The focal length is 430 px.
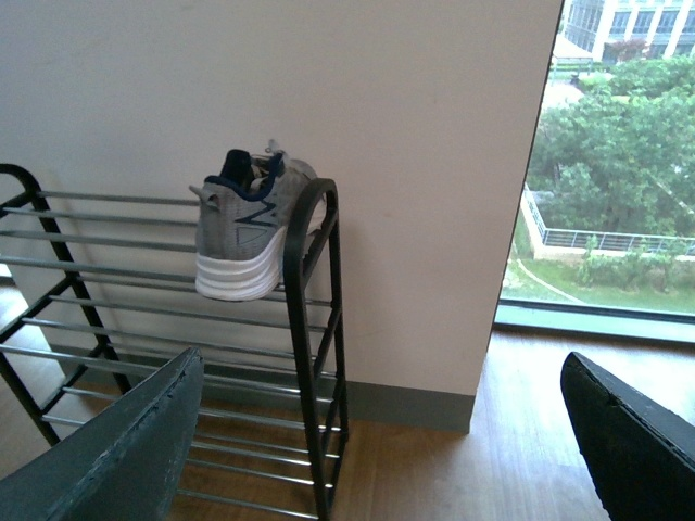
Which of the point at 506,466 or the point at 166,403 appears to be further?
the point at 506,466

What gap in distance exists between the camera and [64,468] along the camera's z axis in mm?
63

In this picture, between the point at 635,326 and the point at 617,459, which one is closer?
the point at 617,459

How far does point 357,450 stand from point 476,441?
237 millimetres

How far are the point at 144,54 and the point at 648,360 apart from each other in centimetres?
124.0

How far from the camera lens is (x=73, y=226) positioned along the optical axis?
68.9 centimetres

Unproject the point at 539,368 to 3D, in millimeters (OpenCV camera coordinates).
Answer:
(463, 249, 1041)

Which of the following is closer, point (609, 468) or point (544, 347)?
point (609, 468)

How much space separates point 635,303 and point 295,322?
107.9 centimetres

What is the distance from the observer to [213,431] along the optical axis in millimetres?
884

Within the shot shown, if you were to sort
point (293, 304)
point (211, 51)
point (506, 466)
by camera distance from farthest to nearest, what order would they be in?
point (506, 466) > point (211, 51) > point (293, 304)

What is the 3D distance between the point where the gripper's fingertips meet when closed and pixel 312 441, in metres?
0.46

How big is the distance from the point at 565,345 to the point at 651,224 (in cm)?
35.4

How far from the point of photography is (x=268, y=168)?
0.42 m

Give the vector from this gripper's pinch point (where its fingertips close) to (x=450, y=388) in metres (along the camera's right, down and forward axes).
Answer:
(0.174, 0.195, 0.668)

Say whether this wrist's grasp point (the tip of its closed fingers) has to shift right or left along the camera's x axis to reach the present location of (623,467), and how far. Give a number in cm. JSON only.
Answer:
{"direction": "right", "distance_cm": 4.3}

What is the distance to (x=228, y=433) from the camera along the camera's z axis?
2.876 ft

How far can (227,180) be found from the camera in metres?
0.38

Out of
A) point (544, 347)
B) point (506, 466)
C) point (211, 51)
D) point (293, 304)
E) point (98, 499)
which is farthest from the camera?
point (544, 347)

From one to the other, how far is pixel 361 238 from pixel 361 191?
70 mm

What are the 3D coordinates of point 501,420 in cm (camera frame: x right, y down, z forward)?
(32.1, 32.5, 90.3)

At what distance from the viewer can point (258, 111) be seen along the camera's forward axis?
541 mm

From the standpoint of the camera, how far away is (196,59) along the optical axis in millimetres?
519

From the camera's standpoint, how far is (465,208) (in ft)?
1.89

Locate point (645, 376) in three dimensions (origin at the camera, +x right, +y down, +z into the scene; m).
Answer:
(0.712, 0.264, 1.024)

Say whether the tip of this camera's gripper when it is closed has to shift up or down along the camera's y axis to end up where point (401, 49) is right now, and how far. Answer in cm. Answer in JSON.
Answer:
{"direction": "up", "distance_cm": 26.4}

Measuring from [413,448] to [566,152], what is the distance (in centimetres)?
68.8
